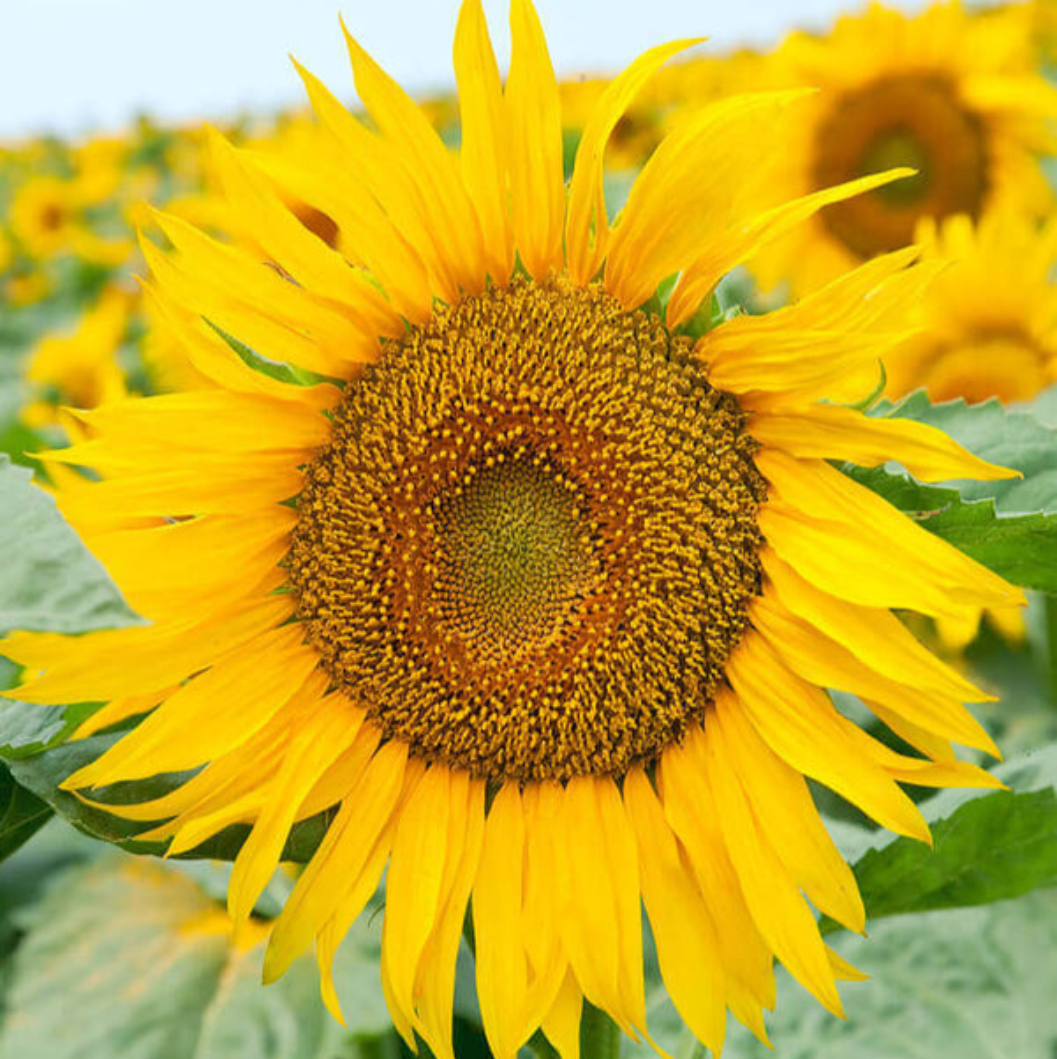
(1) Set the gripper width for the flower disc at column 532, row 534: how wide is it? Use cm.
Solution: The flower disc at column 532, row 534: about 12.2 cm.
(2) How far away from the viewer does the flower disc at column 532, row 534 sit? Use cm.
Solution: 58.1 cm.
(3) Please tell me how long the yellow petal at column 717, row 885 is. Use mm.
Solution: That's around 77 mm.
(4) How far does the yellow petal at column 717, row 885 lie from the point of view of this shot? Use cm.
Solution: 53.7 cm from the camera.
